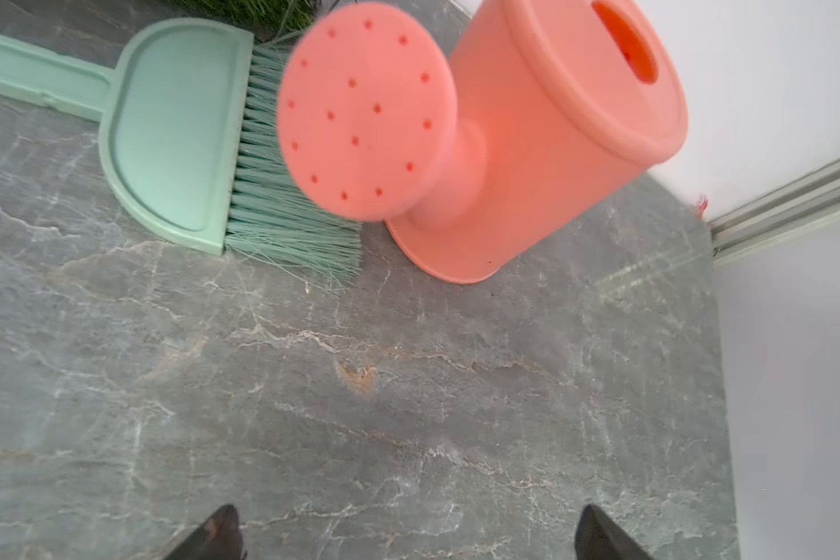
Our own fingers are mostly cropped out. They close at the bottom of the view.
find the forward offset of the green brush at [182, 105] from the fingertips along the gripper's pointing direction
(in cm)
Approximately 13.7 cm
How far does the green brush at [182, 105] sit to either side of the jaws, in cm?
Left by 10.6 cm
